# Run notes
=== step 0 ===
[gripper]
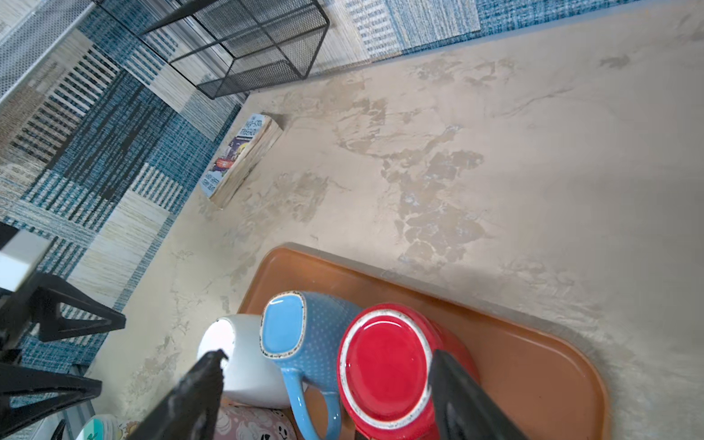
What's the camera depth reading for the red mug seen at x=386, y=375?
About 21.8 cm
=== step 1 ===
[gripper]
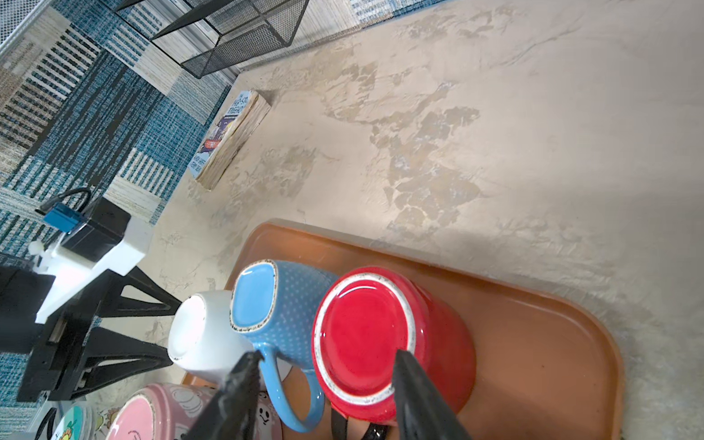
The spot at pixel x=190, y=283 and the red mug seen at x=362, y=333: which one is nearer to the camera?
The red mug seen at x=362, y=333
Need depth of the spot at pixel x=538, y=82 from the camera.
About 29.2 cm
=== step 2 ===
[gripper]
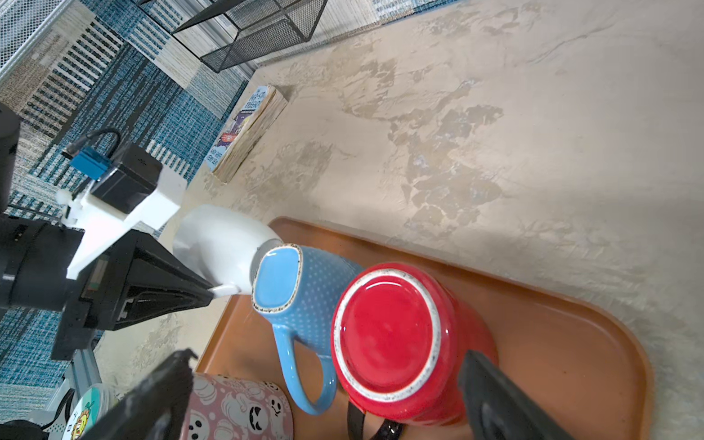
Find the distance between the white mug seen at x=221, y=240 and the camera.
About 28.5 cm
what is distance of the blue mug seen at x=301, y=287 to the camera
About 21.4 cm
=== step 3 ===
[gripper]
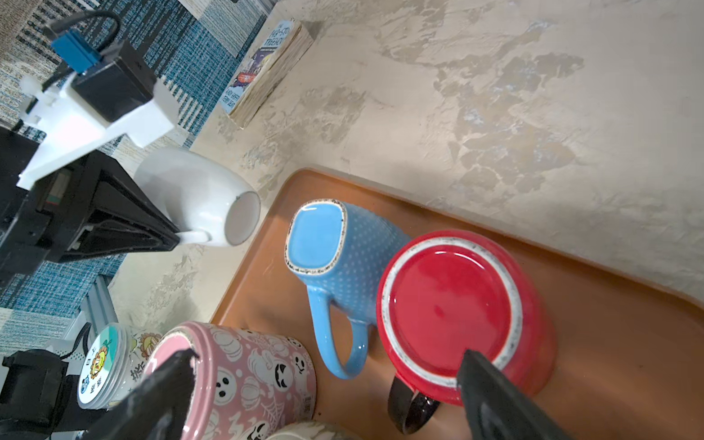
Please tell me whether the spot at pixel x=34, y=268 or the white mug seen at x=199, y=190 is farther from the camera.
The white mug seen at x=199, y=190
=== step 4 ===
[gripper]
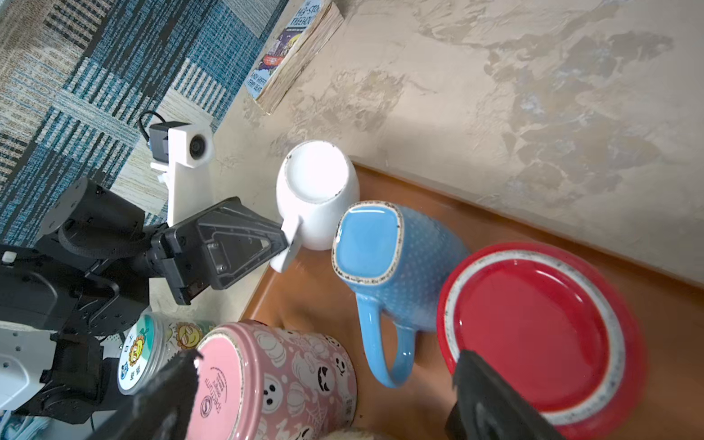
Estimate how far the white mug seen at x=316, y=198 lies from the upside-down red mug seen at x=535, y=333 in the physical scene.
About 15.4 cm
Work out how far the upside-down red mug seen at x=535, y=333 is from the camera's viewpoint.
About 15.1 cm
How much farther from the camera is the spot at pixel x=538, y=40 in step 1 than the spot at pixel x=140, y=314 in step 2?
6.0 cm
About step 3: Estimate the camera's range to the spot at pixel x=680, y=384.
About 17.8 cm
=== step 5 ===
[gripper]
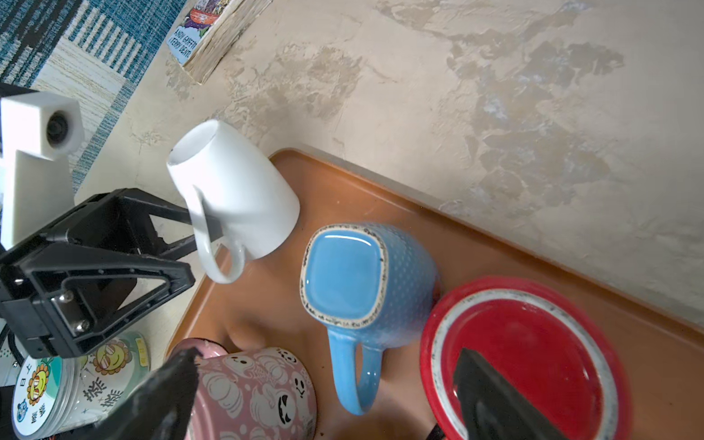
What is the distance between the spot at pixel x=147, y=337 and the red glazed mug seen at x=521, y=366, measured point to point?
About 38.2 cm
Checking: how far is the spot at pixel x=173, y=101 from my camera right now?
About 44.4 cm
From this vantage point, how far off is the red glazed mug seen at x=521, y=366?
About 14.7 cm
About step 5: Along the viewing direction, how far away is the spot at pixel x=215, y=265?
About 22.4 cm
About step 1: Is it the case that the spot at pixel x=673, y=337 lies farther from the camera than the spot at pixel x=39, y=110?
Nope
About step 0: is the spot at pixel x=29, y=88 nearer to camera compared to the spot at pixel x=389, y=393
Nope
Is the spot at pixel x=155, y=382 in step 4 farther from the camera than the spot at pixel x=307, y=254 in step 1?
Nope
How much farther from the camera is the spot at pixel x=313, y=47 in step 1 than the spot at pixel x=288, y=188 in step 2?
12.0 cm
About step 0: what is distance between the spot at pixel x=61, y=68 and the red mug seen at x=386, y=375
About 78.0 cm
